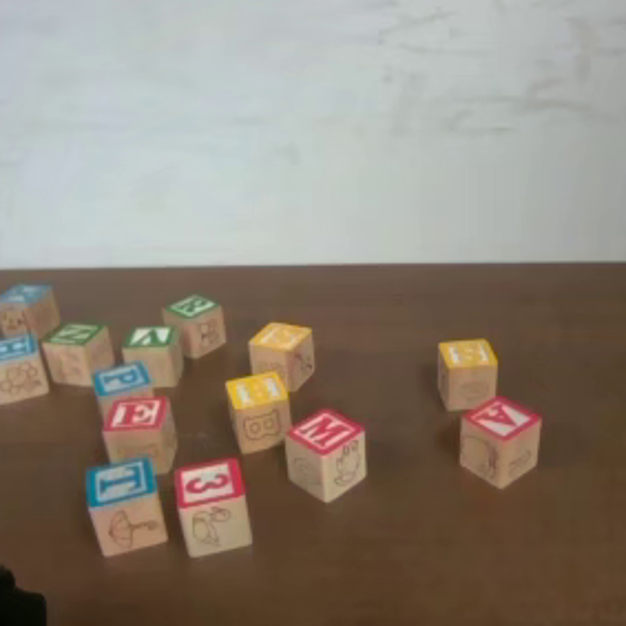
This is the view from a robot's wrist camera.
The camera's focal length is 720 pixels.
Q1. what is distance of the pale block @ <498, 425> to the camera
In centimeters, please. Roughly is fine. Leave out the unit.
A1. 36

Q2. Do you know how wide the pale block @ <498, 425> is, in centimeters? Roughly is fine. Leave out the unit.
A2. 4

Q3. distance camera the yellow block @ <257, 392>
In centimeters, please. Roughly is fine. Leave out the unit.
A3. 40

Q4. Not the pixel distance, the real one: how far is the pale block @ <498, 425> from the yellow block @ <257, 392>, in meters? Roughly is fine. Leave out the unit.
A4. 0.13

